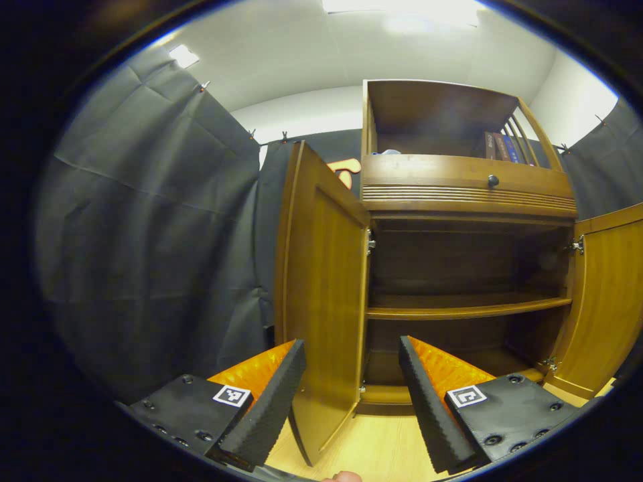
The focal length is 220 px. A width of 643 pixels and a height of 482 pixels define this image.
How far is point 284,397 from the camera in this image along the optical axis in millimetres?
84

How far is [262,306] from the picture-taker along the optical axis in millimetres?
1052

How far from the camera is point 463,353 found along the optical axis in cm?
57.7

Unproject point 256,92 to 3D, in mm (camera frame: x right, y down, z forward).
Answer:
(-966, -2204, 2094)

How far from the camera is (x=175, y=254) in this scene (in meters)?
0.687

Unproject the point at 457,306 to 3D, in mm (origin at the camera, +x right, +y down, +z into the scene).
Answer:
(315, 179, 409)

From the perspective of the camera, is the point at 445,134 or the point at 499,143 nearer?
the point at 499,143

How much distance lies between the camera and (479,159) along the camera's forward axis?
361 mm

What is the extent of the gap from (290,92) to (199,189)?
237.6 centimetres

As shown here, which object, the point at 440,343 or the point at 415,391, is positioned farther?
the point at 440,343

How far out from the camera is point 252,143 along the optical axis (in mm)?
1191

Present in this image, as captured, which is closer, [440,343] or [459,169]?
[459,169]

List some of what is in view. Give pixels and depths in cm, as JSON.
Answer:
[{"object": "small dark knob", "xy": [493, 180], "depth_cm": 32.9}, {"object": "shoe cabinet", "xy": [467, 194], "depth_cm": 36.0}]

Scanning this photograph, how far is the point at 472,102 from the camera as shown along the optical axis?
490 millimetres

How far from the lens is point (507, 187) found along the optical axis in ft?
1.076

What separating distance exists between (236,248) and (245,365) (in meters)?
1.007

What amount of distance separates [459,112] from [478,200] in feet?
1.911

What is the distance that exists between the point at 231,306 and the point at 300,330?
0.902 m
